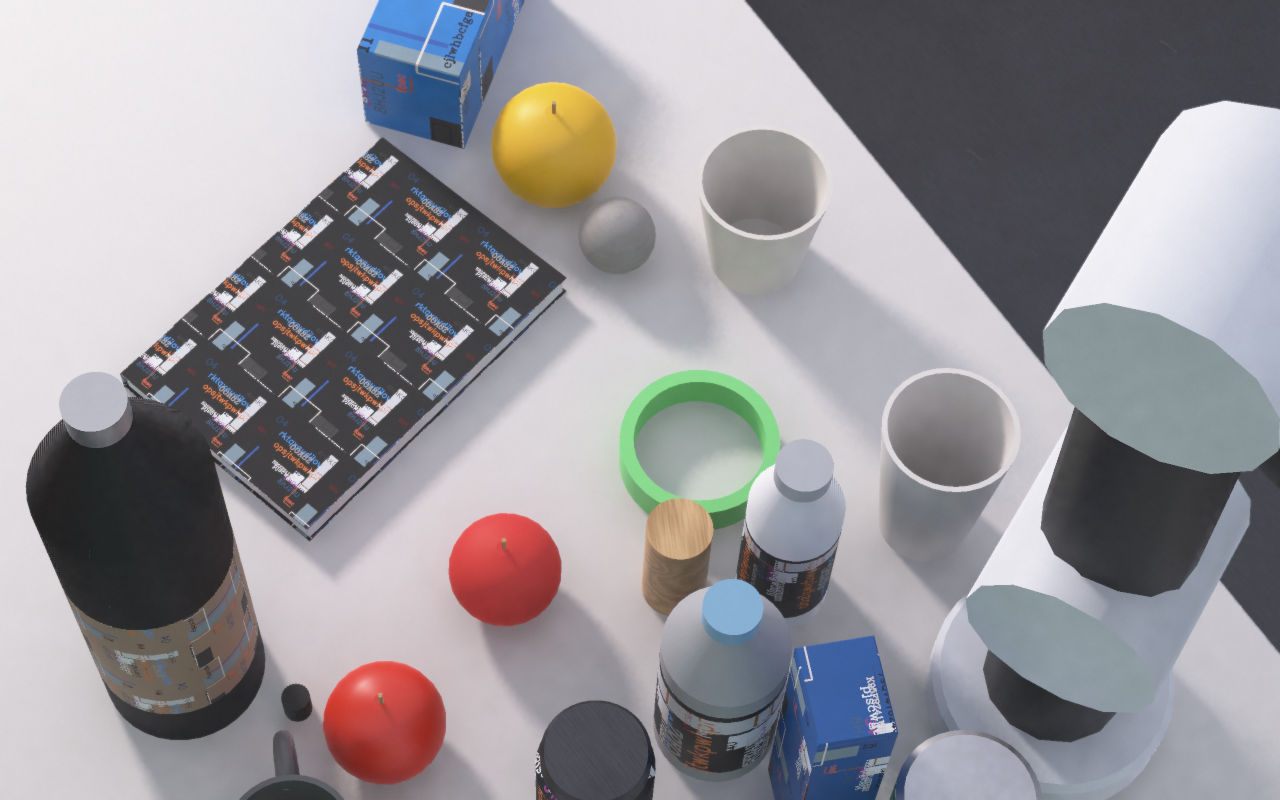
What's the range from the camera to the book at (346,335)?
Roughly 1.46m
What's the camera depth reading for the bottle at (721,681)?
Roughly 1.25m
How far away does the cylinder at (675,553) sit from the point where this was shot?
Roughly 1.33m
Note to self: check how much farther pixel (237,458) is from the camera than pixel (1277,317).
Roughly 0.48m
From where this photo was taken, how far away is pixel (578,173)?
Roughly 1.48m
